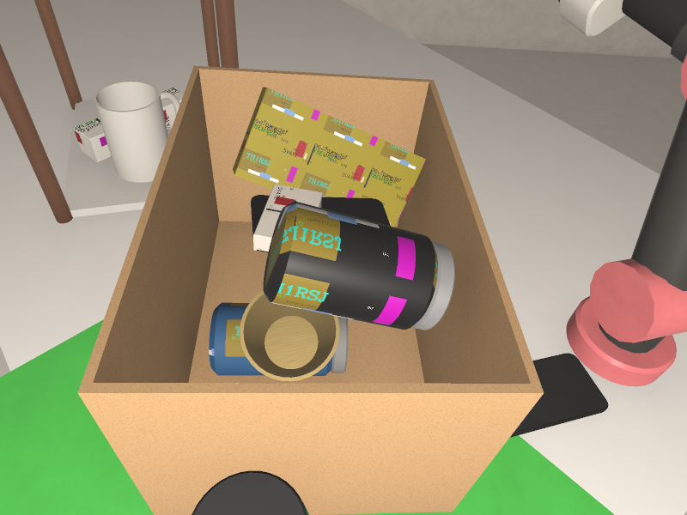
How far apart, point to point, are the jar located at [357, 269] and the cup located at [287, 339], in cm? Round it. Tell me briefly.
Around 15 cm, point to point.

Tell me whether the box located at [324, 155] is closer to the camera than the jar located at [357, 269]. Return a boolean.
false

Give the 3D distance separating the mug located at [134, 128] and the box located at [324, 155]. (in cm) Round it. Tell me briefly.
About 29 cm.

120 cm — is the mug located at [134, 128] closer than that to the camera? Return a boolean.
true

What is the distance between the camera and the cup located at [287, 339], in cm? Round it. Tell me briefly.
Roughly 47 cm.

